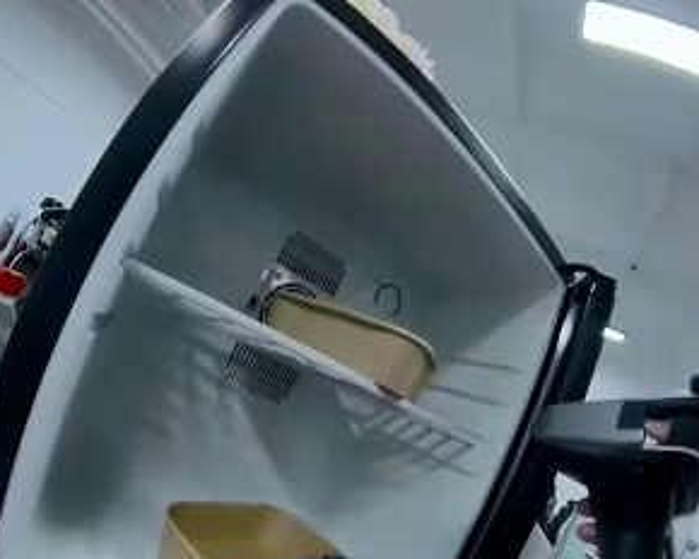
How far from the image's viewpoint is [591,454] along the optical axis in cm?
17.3

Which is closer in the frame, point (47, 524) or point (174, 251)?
point (47, 524)

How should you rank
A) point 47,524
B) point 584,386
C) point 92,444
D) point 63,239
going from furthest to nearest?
point 584,386 → point 92,444 → point 47,524 → point 63,239

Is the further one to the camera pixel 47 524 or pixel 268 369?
pixel 268 369

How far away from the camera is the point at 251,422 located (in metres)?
0.399

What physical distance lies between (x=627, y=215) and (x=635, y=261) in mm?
683

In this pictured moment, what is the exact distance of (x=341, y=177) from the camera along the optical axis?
382 mm

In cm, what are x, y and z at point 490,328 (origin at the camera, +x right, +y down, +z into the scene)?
(17.1, 5.5, 42.5)

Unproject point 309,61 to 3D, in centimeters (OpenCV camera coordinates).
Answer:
(-2.6, -15.9, 25.7)

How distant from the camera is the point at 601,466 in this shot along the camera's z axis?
17.4 cm

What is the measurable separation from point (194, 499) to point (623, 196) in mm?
4025

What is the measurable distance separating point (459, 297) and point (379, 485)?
27.0cm

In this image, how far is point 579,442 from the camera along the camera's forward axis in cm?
17.7

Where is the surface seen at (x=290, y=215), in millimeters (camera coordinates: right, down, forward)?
(-70, -78, 445)

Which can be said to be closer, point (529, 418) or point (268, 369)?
point (529, 418)

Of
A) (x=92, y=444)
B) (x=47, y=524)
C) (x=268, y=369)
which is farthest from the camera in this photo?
(x=268, y=369)

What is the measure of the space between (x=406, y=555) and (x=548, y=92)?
339.3 cm

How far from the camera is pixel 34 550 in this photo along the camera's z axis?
0.148m

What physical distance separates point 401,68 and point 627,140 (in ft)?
11.230

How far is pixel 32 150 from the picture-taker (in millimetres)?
2260

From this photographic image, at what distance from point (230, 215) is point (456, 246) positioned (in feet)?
0.832

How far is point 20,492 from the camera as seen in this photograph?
0.392 ft

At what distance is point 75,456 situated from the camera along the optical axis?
0.279 meters
